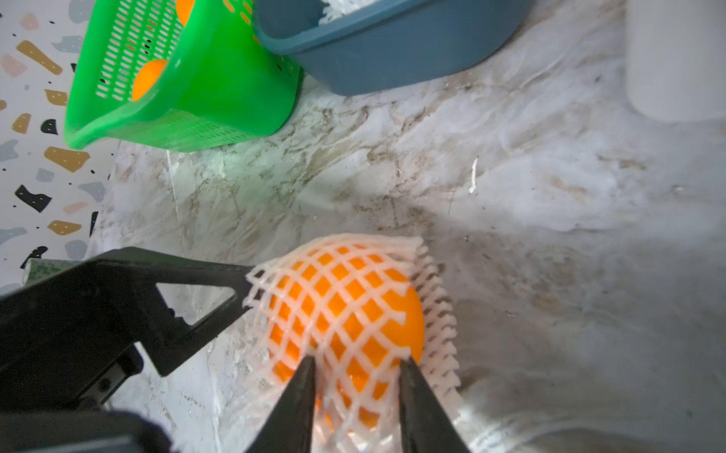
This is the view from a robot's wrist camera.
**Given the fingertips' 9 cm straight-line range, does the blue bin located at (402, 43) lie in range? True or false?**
False

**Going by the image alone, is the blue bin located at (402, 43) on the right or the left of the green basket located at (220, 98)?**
Right

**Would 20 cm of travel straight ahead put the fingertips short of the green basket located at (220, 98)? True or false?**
False

